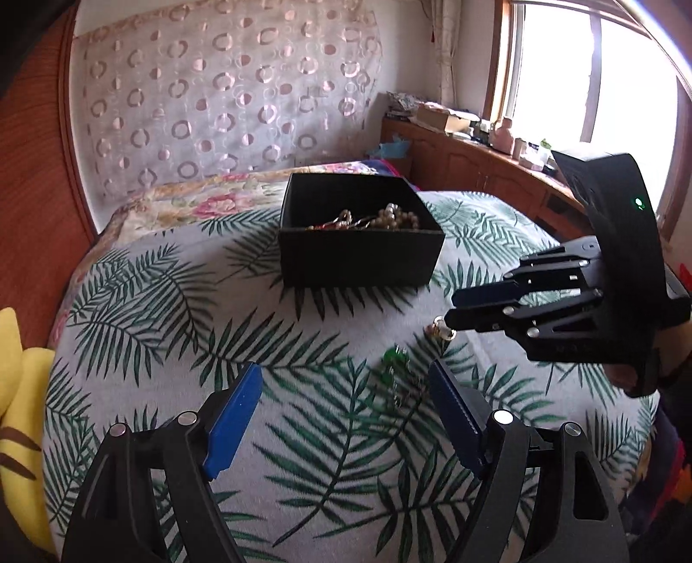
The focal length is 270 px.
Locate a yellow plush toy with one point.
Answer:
(17, 415)

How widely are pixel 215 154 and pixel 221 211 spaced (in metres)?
1.074

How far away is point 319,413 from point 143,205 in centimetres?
124.1

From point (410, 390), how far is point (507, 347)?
97 mm

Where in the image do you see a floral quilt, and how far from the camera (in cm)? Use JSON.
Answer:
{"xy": [194, 195], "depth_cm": 102.5}

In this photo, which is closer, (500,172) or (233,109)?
(500,172)

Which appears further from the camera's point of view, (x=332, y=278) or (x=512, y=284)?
(x=332, y=278)

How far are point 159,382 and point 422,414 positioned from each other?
0.580 ft

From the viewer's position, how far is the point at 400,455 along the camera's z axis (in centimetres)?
12.8

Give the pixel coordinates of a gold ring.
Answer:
(440, 328)

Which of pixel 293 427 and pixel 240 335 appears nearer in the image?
pixel 293 427

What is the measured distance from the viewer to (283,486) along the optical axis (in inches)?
4.38

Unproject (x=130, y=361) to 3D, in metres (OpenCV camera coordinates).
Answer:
(-0.165, 0.051, 0.150)

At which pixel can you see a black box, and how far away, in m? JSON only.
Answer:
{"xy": [361, 256], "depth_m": 0.201}

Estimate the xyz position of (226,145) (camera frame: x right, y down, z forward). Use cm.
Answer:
(-86.4, -108.0, 157.1)

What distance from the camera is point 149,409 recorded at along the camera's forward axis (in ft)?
0.421

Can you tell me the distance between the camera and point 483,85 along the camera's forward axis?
129.6 cm

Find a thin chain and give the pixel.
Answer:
(396, 368)

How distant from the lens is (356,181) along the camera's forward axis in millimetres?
277

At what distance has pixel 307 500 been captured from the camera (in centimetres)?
10.7

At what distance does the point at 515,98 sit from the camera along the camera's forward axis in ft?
4.071

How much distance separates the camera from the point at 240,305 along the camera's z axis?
0.202 m
